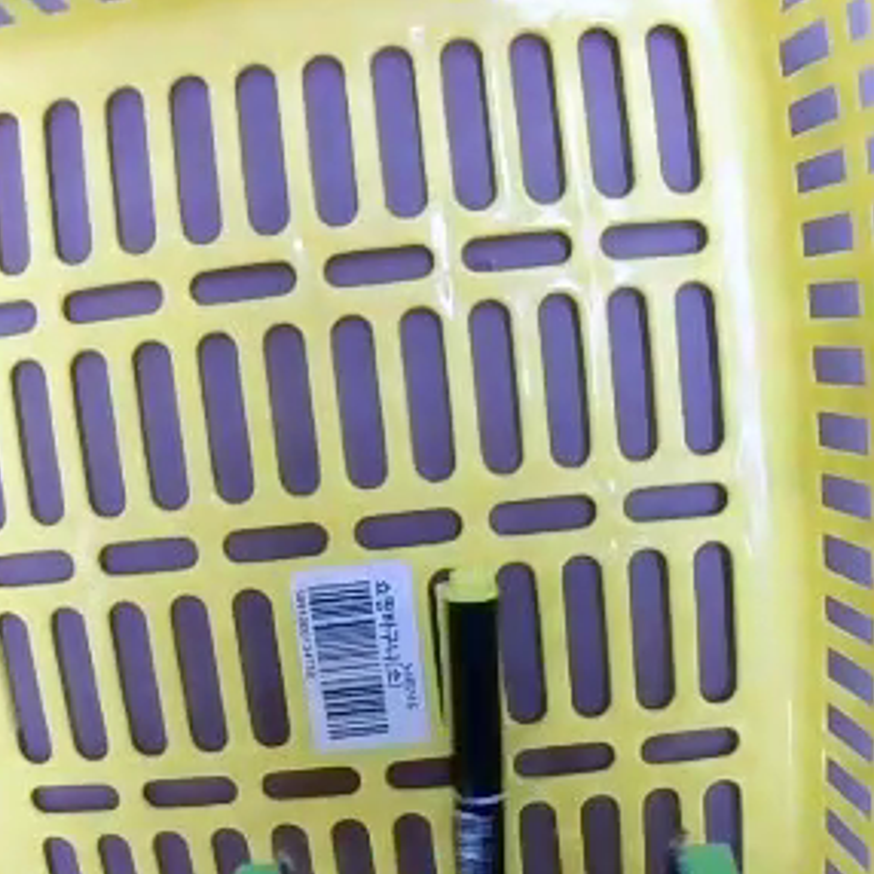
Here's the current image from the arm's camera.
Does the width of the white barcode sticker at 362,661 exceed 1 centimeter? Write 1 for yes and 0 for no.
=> 1
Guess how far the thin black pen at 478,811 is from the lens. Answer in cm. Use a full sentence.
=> The camera sees the thin black pen at 478,811 at a depth of 22.2 centimeters.
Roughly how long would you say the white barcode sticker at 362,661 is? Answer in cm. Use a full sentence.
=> End to end, the white barcode sticker at 362,661 spans about 3.9 centimeters.
